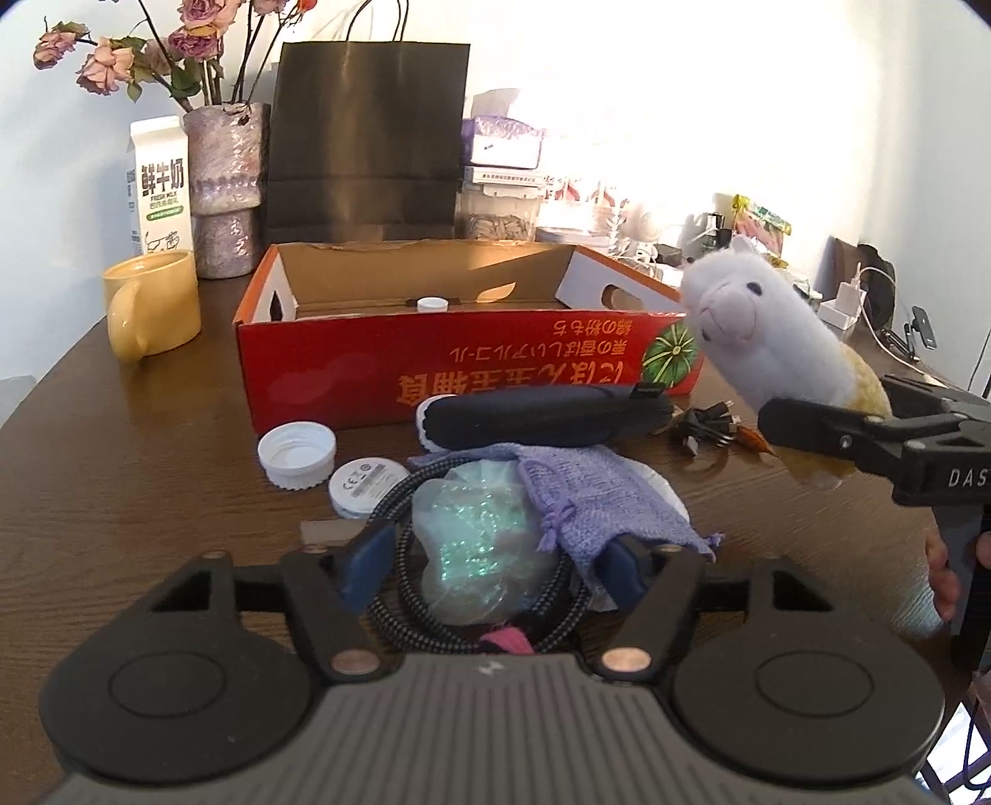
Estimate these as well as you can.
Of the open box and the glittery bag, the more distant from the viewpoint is the open box.
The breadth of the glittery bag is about 41 mm.
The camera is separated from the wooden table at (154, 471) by 210 mm.
